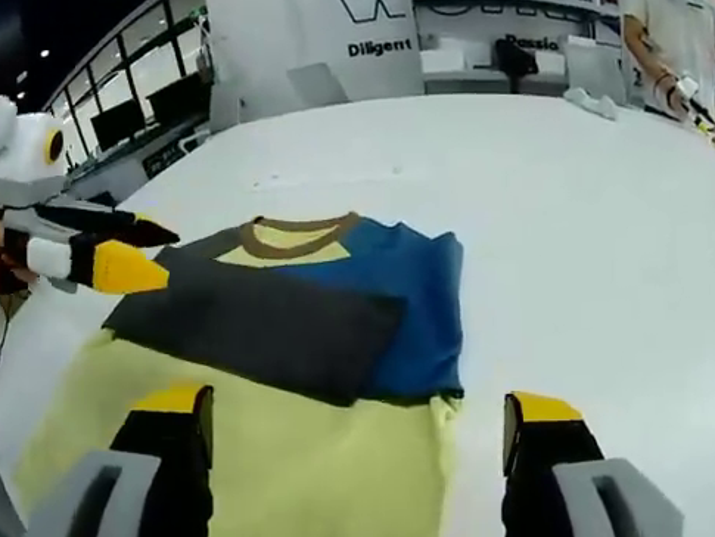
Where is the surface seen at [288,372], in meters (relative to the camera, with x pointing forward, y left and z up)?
(0.198, 0.046, -0.070)

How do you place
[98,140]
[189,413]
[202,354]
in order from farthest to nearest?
[98,140] > [202,354] > [189,413]

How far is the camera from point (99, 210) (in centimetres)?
17.6

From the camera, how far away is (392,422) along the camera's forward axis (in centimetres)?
16.2

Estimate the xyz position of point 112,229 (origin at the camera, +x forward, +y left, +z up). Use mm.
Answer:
(184, 189, 27)

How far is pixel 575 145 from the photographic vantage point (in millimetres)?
412

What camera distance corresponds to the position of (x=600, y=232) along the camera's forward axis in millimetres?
245

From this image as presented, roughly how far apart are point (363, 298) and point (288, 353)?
0.228ft

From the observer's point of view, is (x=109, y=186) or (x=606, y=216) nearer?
(x=606, y=216)

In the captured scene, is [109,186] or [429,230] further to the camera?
[109,186]

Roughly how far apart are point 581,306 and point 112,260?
31.0 centimetres

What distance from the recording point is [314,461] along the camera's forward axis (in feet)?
0.492

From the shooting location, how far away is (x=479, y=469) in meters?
0.130

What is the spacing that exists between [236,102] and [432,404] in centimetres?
216.1

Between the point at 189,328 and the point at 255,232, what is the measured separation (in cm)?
14.3

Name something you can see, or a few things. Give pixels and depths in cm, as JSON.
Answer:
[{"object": "shirt", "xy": [350, 288], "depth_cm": 24.8}]

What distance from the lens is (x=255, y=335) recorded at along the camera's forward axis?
22.7cm

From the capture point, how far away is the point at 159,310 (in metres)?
0.269
